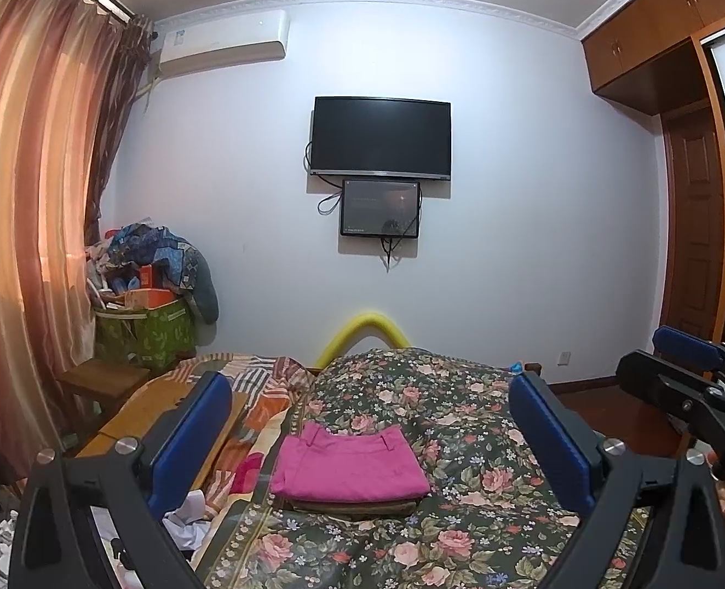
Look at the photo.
> How much distance separates the camera from the spot at (496, 218)?
A) 4.75 m B) 7.95 m C) 2.84 m D) 1.70 m
D
> Could you estimate how far the spot at (125, 88) is from the camera?
A) 0.65 m B) 1.41 m
B
> Determine whether the spot at (113, 403) is positioned farther from the camera than the spot at (203, 178).
A) Yes B) No
B
> Please tell me the depth of the spot at (447, 37) as seen from the camera.
A) 1.03 m B) 0.70 m C) 1.51 m D) 2.22 m
C
> distance from camera to the spot at (450, 328)?
A) 2.55 m B) 3.60 m C) 5.08 m D) 1.81 m
D
> What's the camera depth reading for the spot at (252, 215)?
A) 1.71 m B) 1.07 m
A
> What is the direct line distance between the spot at (252, 215) and the spot at (496, 218)?
A) 0.67 m B) 1.32 m C) 2.59 m
B
> How far apart, point to point, are the spot at (447, 37) and the spot at (450, 328)?
A) 1.73 m B) 0.92 m
A
